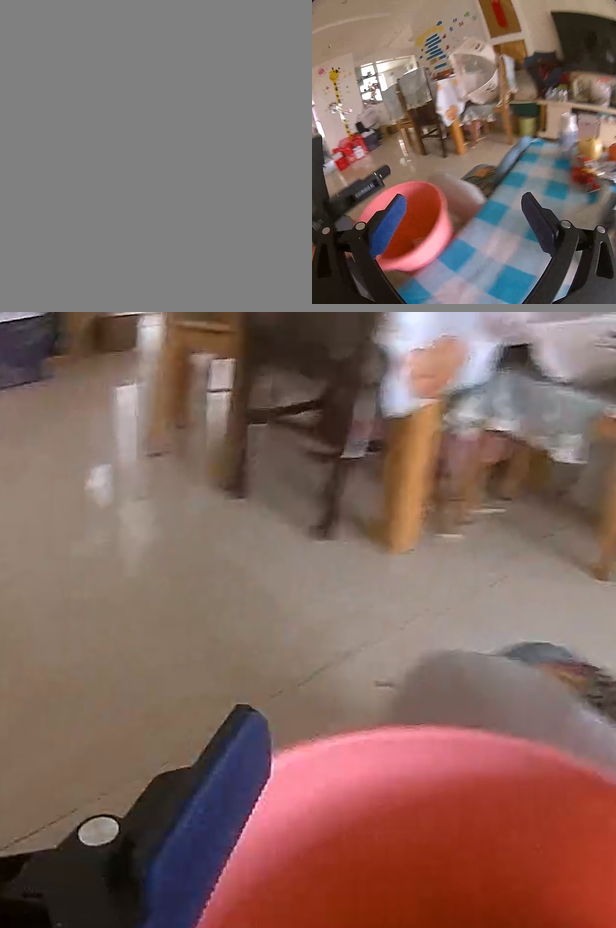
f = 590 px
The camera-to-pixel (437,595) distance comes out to 1.26 m.
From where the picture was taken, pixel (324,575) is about 1.30 m away.
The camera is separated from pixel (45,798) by 0.80 m.
